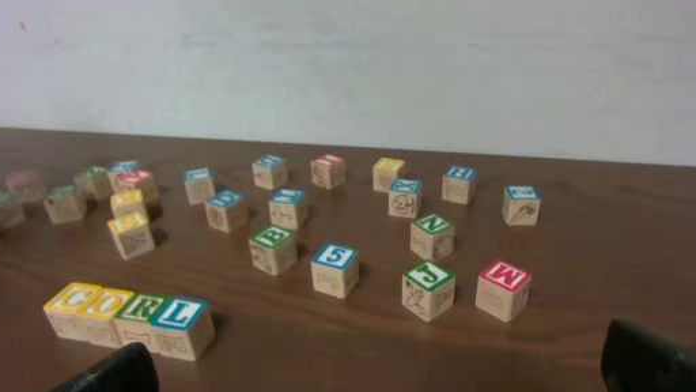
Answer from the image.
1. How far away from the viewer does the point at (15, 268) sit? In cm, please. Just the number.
42.4
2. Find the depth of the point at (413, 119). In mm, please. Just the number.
610
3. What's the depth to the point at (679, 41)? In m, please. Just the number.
0.493
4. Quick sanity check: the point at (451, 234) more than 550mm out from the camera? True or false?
false
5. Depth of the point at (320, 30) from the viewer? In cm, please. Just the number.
58.6
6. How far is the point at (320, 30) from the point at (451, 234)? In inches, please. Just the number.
13.4
